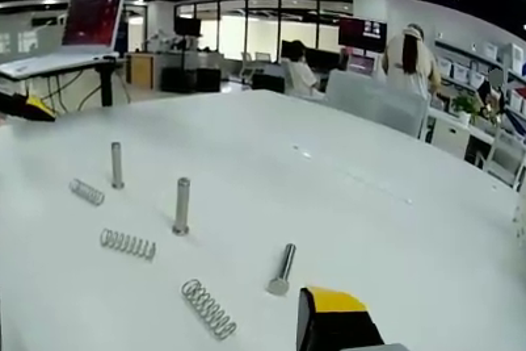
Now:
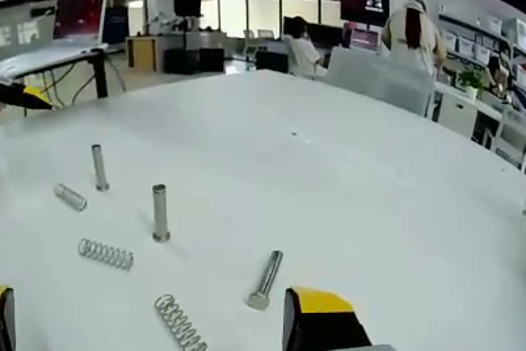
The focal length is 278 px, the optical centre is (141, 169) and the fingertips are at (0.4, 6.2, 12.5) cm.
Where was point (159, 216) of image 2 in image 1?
[180, 209]
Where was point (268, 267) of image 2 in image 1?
[284, 257]
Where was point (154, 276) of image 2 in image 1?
[175, 265]
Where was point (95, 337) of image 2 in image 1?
[122, 321]
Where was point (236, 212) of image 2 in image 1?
[249, 211]
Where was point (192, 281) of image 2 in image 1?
[214, 269]
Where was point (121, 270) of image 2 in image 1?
[143, 259]
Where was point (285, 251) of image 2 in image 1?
[296, 245]
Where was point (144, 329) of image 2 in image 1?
[169, 314]
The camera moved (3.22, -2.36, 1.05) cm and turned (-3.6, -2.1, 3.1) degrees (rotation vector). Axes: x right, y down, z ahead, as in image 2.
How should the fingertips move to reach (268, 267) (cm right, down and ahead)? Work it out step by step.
In image 1: (284, 257)
Lens distortion: significant, but it mostly cancels in the depth
Without the rotation = (284, 257) rotated by (3.6, 2.1, -3.1) degrees = (299, 232)
Disparity in y = 232 - 267 = -35 px
Pixels from centre = 232 - 169 = 63 px
Depth = (focal length * move down - pixels from centre * move ahead) / disparity = (278 * (-2.36) - 63 * 1.05) / (-35) = (-656.08 - 66.15) / (-35) = -722.23 / (-35) = 20.6 cm
Right of the camera ≈ 10.7 cm
Down from the camera ≈ 8.3 cm
From the fingertips = (right, down, depth) - fingertips = (10.7, 8.3, 20.6) - (0.4, 6.2, 12.5) = (10.3, 2.1, 8.1) cm
Is that point where the fingertips would close? no
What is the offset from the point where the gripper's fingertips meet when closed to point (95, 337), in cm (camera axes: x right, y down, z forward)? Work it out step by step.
In image 1: (122, 321)
Lens distortion: too large to triangulate
Estimated depth ≈ 17.1 cm
Right of the camera ≈ -3.3 cm
Down from the camera ≈ 12.0 cm
From the fingertips = (right, down, depth) - fingertips = (-3.3, 12.0, 17.1) - (0.4, 6.2, 12.5) = (-3.7, 5.8, 4.6) cm
Is that point where the fingertips would close? no
